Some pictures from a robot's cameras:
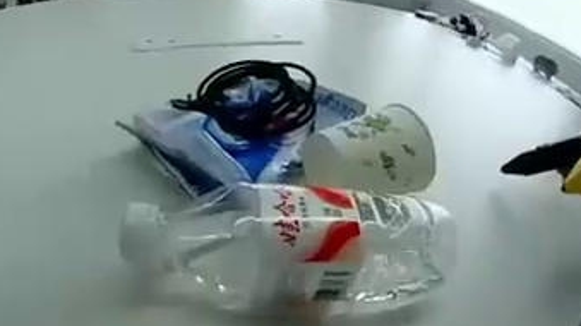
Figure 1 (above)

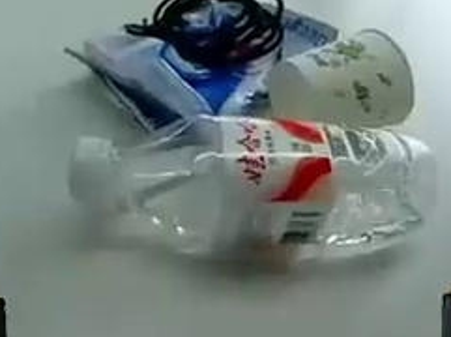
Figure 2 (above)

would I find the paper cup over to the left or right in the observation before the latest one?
Right
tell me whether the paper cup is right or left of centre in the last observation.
Right
